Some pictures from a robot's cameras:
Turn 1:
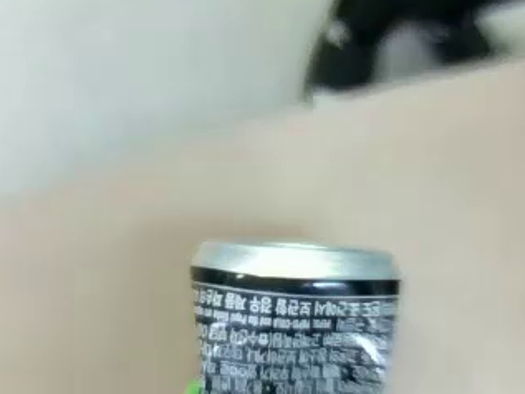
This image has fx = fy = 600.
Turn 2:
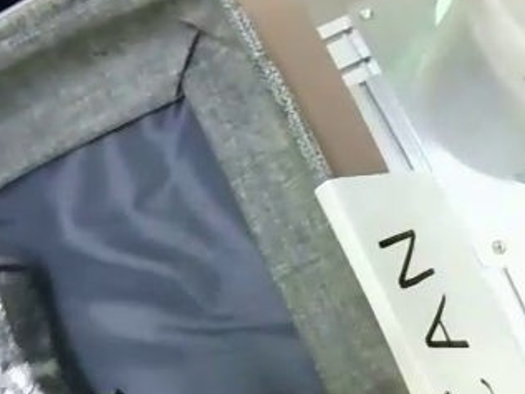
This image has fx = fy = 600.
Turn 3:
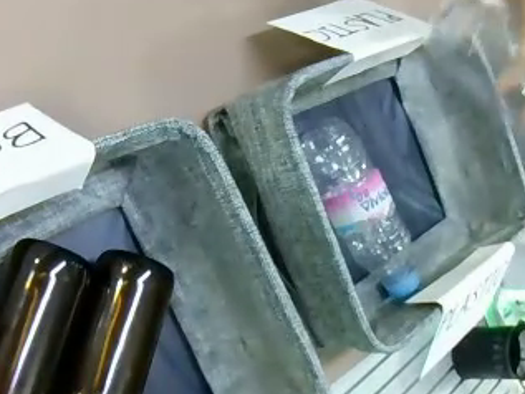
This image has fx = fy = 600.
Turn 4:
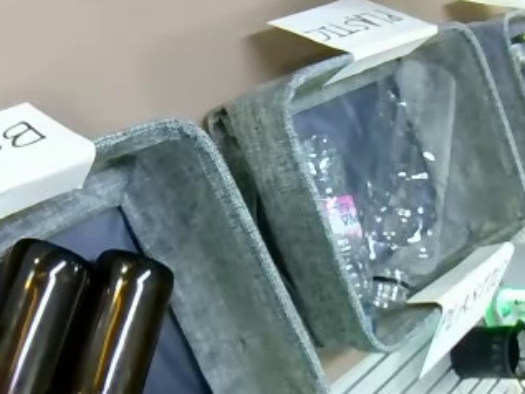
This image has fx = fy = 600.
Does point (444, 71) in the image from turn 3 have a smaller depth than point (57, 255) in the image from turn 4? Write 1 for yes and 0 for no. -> 0
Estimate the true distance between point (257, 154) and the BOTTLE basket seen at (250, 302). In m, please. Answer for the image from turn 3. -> 0.113 m.
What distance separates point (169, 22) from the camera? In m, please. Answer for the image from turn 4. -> 0.476 m.
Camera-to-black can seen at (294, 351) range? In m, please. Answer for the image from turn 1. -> 0.113 m.
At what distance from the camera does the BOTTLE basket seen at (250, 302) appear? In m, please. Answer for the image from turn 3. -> 0.384 m.
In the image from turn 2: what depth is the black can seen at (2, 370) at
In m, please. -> 0.228 m.
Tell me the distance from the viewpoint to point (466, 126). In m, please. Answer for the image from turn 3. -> 0.600 m.
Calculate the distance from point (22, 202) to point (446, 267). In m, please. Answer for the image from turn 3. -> 0.412 m.
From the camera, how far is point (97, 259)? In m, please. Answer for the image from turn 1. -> 0.153 m.
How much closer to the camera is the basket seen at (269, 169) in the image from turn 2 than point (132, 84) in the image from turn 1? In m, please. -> 0.641 m.
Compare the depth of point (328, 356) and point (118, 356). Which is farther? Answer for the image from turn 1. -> Point (118, 356).
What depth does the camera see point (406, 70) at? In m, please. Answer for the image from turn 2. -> 0.447 m.
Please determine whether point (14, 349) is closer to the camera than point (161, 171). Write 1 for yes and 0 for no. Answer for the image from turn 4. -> 1
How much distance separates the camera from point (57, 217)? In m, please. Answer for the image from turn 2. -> 0.270 m.
